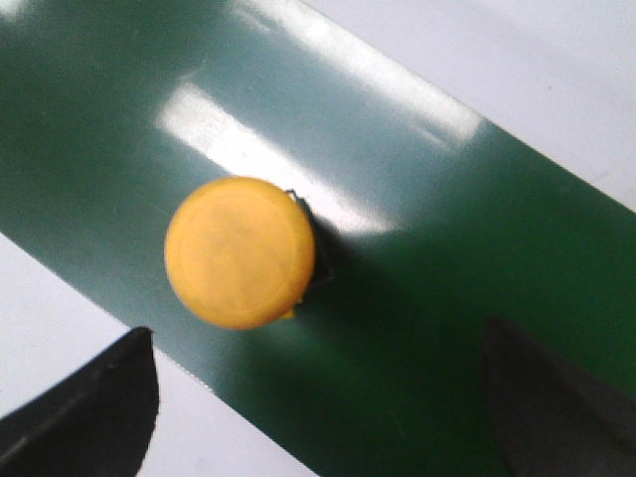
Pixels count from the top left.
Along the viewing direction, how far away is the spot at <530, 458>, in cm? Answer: 9.4
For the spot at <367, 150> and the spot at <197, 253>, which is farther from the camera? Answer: spot at <367, 150>
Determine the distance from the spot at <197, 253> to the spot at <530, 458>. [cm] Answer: 8.1
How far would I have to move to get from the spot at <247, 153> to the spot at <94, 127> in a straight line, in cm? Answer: 6.5
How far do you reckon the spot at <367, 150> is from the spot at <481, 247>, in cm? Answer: 5.7
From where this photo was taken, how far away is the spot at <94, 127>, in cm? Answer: 20.4
